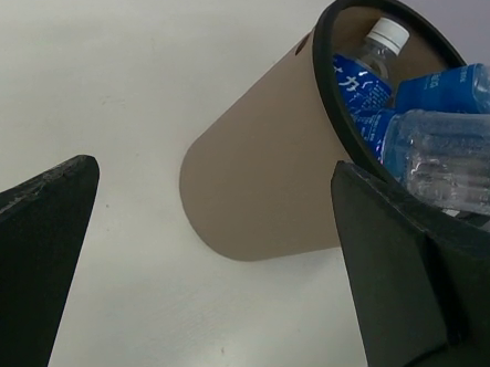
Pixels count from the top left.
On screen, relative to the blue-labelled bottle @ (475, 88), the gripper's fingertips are lower.
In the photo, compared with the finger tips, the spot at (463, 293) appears lower.
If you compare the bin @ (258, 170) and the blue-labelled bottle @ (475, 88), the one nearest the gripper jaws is the bin.
